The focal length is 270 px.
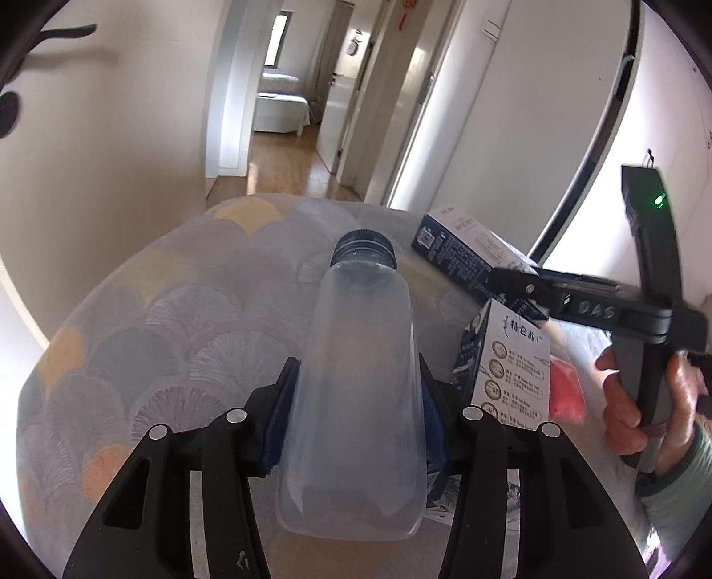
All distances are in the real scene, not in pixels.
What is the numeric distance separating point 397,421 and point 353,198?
6.992 feet

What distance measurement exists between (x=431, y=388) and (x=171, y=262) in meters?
0.18

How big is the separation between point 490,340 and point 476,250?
0.316 ft

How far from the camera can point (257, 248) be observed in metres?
0.19

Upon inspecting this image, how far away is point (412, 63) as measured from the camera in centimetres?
81.9

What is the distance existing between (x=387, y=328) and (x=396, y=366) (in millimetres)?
18

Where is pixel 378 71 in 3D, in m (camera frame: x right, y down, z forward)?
(0.158, -1.600, 1.474)

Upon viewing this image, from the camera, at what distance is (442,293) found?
216 millimetres

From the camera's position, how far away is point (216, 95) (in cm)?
139.7

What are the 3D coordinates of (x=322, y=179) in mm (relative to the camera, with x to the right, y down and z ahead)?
(-291, -1011, 2247)

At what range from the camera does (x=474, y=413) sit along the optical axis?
76 mm

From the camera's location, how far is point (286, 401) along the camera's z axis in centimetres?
8.8

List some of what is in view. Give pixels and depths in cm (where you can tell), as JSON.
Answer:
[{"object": "clear plastic bottle", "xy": [356, 377]}, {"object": "patterned cloth", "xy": [155, 320], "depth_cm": 13.1}]

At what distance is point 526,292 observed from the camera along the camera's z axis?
169mm

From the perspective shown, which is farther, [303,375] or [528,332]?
[528,332]

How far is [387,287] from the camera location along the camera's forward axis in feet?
0.44

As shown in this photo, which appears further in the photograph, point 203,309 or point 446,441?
point 203,309

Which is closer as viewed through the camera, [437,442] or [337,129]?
[437,442]
